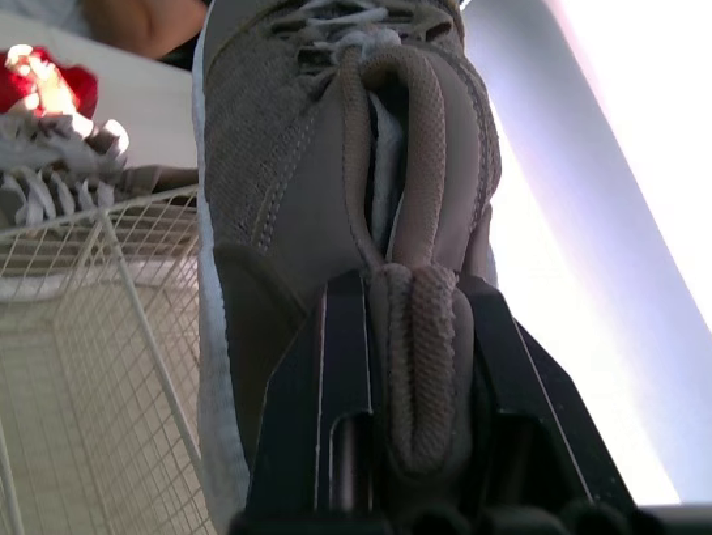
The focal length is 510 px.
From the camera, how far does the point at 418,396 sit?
6.6 centimetres

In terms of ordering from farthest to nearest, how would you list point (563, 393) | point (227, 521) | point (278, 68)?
point (278, 68), point (227, 521), point (563, 393)

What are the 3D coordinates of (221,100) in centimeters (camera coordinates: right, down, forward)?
(-3.6, -4.4, 13.5)

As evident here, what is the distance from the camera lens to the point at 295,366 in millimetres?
65

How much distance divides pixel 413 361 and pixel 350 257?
1.14 inches

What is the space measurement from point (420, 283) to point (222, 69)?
10.0cm

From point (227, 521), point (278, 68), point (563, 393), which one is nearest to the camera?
point (563, 393)

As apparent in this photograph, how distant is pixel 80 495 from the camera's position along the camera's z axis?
32.6 cm

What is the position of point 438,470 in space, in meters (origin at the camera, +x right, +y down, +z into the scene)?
(0.010, 0.025, 0.063)

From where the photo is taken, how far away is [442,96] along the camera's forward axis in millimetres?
95

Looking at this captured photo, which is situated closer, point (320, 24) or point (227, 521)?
point (227, 521)

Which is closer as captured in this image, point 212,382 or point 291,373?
point 291,373

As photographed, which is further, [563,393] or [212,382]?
[212,382]

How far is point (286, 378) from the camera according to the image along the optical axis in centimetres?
6.4

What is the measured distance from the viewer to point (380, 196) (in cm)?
9.8

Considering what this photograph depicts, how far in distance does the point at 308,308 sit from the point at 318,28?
8.1 cm

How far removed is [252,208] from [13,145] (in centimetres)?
43.0

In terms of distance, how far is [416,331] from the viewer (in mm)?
69

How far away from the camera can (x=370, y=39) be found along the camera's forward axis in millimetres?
118

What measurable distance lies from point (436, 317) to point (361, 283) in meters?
0.018

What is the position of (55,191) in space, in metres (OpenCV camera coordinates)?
(-0.237, -0.060, 0.403)

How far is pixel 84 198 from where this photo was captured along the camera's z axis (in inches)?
16.11

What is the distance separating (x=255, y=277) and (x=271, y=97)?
48 mm
